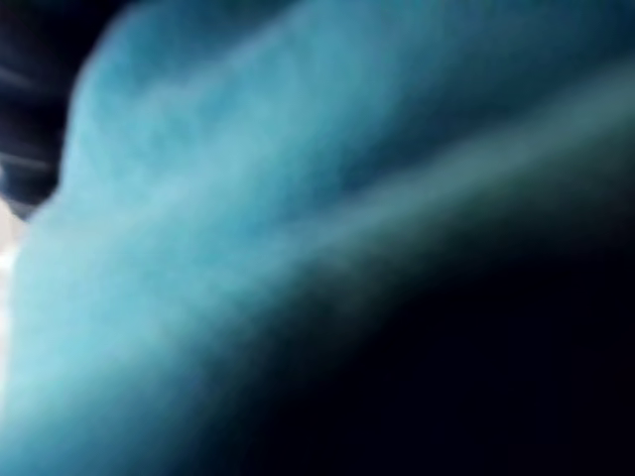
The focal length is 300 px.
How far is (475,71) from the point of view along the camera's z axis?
1.80 inches

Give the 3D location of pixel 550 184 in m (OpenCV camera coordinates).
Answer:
(0.037, -0.010, 0.046)

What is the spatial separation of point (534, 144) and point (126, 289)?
7.0cm

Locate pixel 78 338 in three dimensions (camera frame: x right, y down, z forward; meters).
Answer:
(-0.037, 0.014, 0.048)

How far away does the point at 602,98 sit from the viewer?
0.04 metres

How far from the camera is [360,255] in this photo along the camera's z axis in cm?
4.8

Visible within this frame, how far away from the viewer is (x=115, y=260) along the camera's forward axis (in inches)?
2.07

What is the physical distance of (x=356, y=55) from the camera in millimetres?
46

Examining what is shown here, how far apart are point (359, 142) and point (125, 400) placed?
0.05 meters

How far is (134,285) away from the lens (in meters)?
0.05

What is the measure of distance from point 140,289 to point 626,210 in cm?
7.8

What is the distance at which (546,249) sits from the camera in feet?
0.12

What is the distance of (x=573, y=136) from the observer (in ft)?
0.15

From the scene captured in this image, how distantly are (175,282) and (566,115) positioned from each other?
67 millimetres

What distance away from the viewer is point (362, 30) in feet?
0.12

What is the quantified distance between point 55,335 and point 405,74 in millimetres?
70

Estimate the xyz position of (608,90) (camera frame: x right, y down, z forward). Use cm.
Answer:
(4.5, -2.4, 4.3)

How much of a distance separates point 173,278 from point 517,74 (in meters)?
0.06
